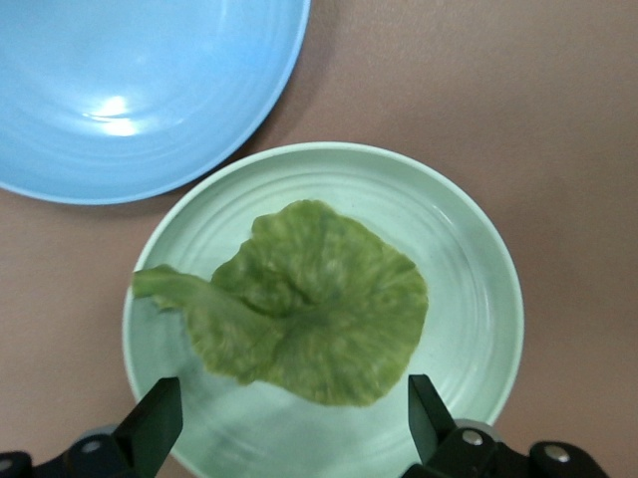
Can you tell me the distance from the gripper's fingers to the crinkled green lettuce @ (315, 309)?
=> 4.6 cm
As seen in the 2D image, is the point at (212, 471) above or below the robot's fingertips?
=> Below
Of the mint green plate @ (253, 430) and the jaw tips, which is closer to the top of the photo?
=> The jaw tips
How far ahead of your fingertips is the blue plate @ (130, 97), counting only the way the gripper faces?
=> 3.6 cm
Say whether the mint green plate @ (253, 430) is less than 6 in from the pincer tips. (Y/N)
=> Y
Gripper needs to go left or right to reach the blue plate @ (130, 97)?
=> Left
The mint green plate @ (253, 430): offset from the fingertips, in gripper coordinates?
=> Left by 2.7 cm, down by 5.4 cm, forward by 4.8 cm
